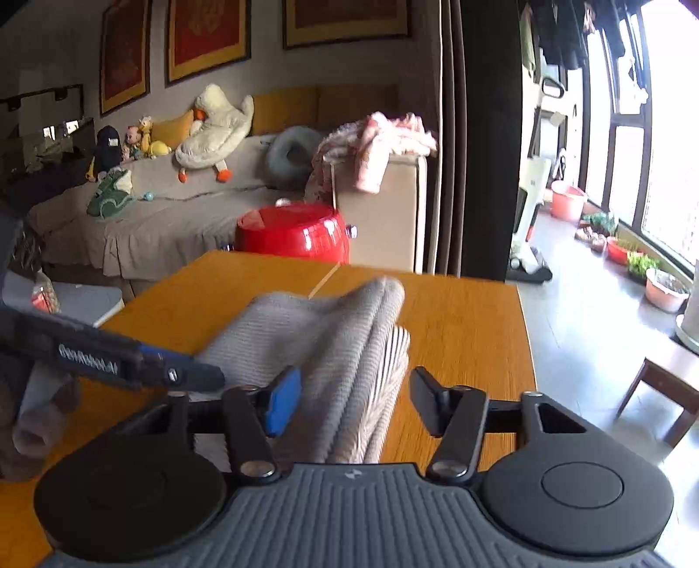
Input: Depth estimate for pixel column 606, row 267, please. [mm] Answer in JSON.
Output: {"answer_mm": 1803}
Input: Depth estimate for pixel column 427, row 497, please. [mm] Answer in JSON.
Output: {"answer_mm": 48}
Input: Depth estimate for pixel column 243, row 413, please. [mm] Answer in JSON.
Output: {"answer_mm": 76}
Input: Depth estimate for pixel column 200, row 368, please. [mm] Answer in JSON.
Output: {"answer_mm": 182}
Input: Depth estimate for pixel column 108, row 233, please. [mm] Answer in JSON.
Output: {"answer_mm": 1227}
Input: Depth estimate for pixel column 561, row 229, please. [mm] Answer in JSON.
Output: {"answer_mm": 2496}
